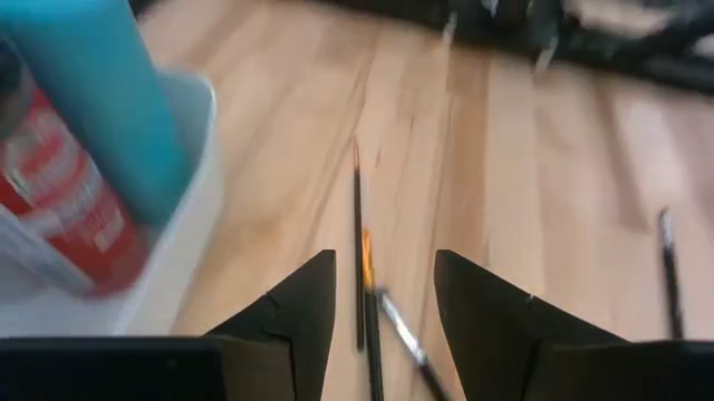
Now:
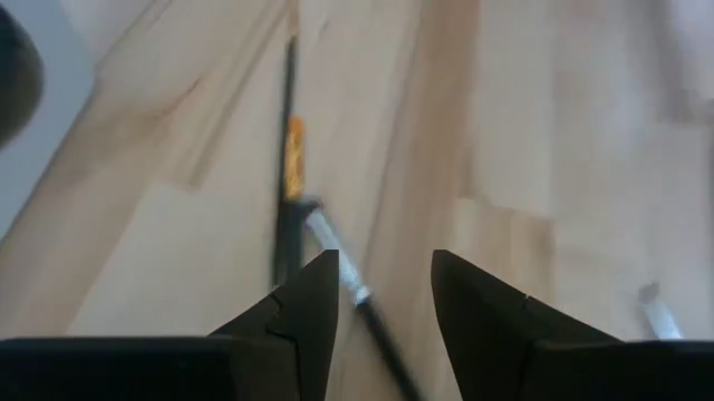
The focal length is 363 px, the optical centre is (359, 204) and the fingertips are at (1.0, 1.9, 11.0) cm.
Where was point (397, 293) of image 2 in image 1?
[441, 354]
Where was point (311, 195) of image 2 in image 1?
[380, 285]
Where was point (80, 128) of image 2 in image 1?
[218, 231]
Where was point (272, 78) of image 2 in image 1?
[346, 197]
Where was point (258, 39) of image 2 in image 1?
[332, 167]
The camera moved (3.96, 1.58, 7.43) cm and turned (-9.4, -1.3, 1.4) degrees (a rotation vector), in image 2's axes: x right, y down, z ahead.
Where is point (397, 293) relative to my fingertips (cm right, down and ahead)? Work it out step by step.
Same point in image 1: (441, 354)
Lens distortion: small
Corrected for the turn = (441, 354) rotated by (9.4, 1.3, -1.4) degrees = (448, 287)
Parallax in x = 448 − 397 = 51 px
Pixels from centre = 448 − 359 = 89 px
Depth = (focal length × move right − pixels from centre × move ahead) ÷ parallax = (363 × 3.96 − 89 × 7.43) ÷ 51 = (1437.48 − 661.27) ÷ 51 = 776.21 ÷ 51 = 15.2 cm
Right of the camera = (x − centre x) × depth ÷ focal length = (397 − 359) × 15.2 ÷ 363 = 1.6 cm
Down from the camera = (y − centre y) × depth ÷ focal length = (293 − 204) × 15.2 ÷ 363 = 3.7 cm
From the fingertips = (right, down, depth) − fingertips = (1.6, 3.7, 15.2) − (1.0, 1.9, 11.0) = (0.6, 1.8, 4.2) cm
Would closing now pinch that exact spot? no
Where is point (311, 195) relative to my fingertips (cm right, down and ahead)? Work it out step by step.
Same point in image 1: (380, 285)
Lens distortion: small
Corrected for the turn = (380, 285) rotated by (9.4, 1.3, -1.4) degrees = (389, 224)
Parallax in x = 389 − 311 = 78 px
Pixels from centre = 389 − 359 = 30 px
Depth = (focal length × move right − pixels from centre × move ahead) ÷ parallax = (363 × 3.96 − 30 × 7.43) ÷ 78 = (1437.48 − 222.9) ÷ 78 = 1214.58 ÷ 78 = 15.6 cm
Right of the camera = (x − centre x) × depth ÷ focal length = (311 − 359) × 15.6 ÷ 363 = -2.1 cm
Down from the camera = (y − centre y) × depth ÷ focal length = (195 − 204) × 15.6 ÷ 363 = -0.4 cm
From the fingertips = (right, down, depth) − fingertips = (-2.1, -0.4, 15.6) − (1.0, 1.9, 11.0) = (-3.1, -2.3, 4.6) cm
Would closing now pinch that exact spot? no
